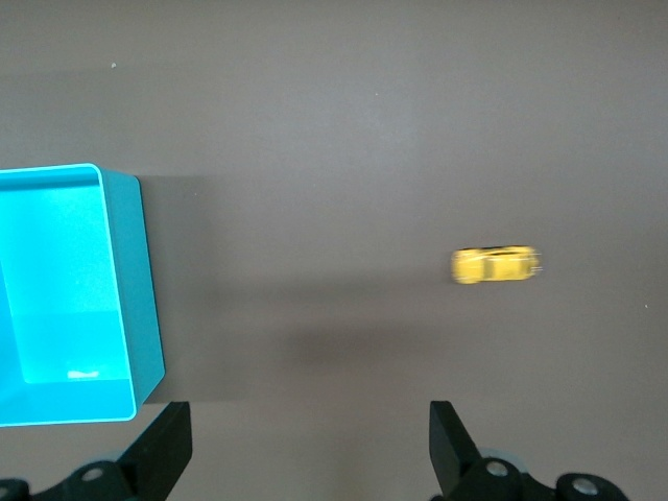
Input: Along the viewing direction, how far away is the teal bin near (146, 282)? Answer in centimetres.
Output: 56.4 centimetres
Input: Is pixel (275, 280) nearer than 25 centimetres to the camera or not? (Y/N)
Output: N
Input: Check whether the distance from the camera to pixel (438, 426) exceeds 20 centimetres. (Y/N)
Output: N
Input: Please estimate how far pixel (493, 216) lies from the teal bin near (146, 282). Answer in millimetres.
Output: 490 millimetres
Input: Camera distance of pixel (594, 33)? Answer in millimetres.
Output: 513 millimetres
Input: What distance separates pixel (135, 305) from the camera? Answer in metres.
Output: 0.522 metres
